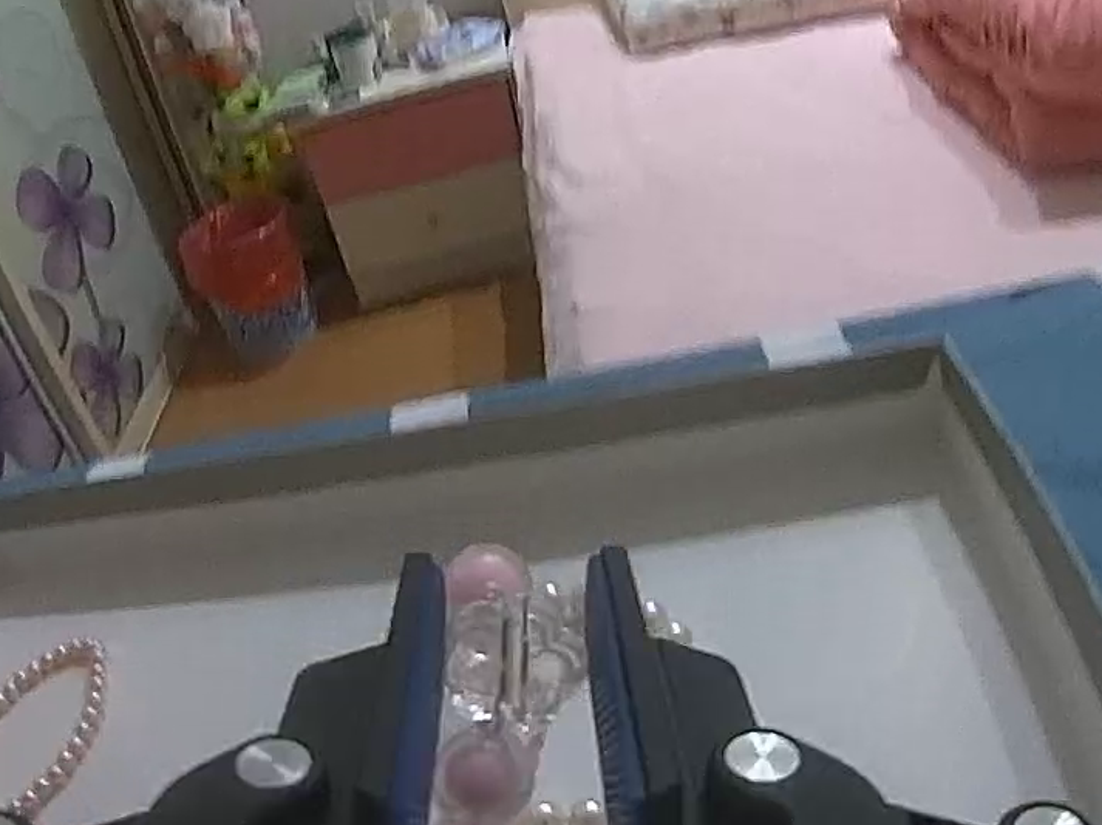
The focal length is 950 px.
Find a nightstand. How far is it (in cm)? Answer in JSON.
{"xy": [411, 167], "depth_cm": 189.5}
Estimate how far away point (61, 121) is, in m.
1.717
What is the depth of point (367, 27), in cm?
197.7
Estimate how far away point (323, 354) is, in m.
1.936
